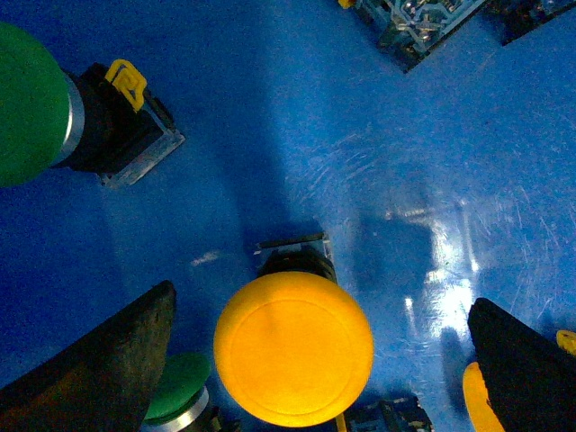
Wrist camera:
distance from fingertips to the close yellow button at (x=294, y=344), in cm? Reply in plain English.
The straight-line distance between the gripper tips and the close yellow button at (x=294, y=344) is 2.4 cm.
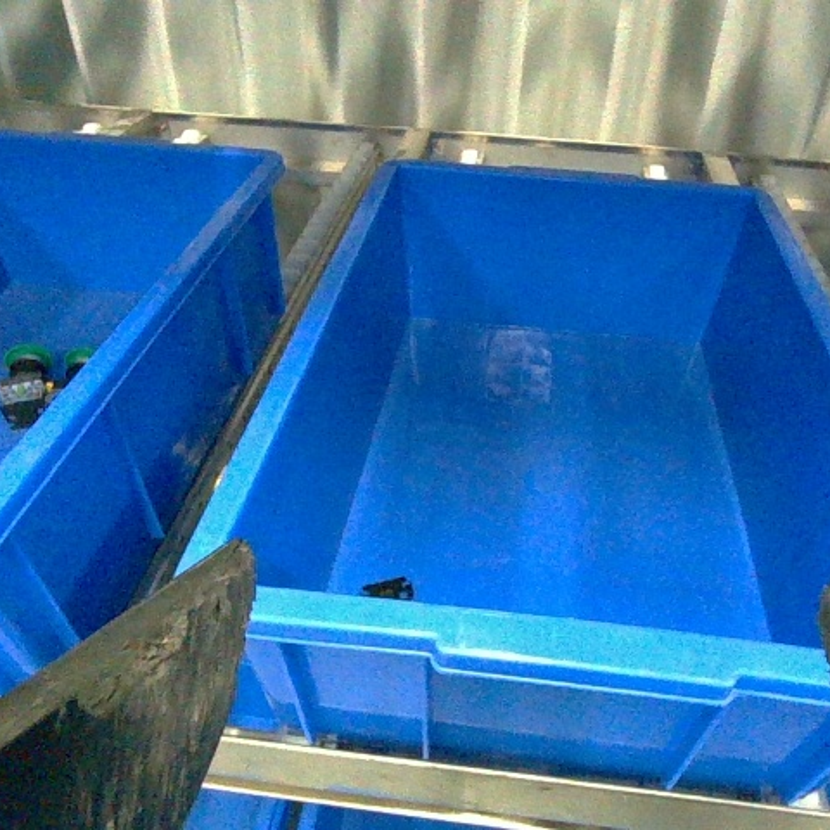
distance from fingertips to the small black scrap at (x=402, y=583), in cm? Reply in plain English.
The straight-line distance between the gripper tips and the small black scrap at (x=402, y=583) is 40.0 cm.
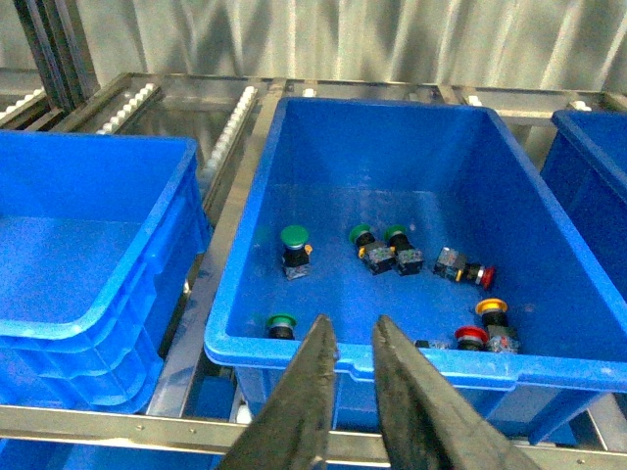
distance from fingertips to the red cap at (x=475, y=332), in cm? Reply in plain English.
The straight-line distance between the gripper tips and the red cap at (x=475, y=332) is 41.2 cm.
